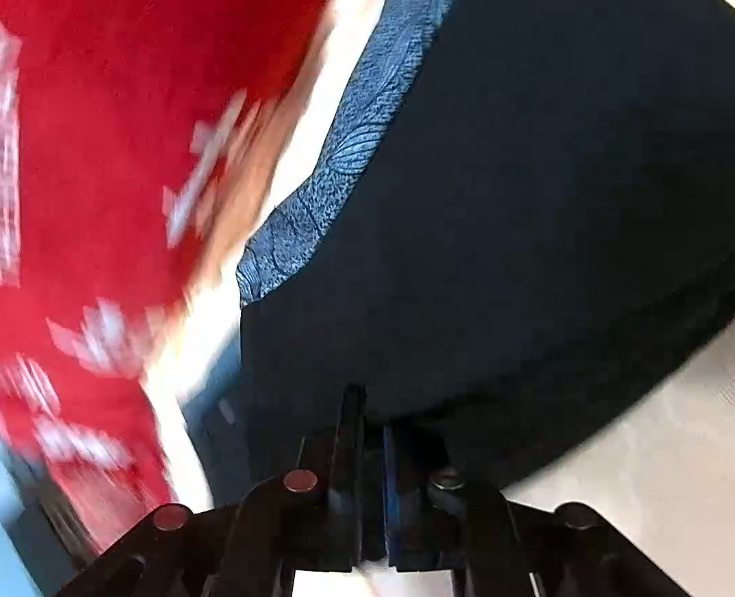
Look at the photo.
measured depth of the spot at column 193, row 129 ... 25.9 cm
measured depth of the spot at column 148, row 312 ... 44.9 cm
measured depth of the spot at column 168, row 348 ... 55.7 cm
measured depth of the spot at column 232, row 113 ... 25.8 cm
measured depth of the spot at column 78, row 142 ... 24.5 cm
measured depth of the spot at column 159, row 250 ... 35.8 cm
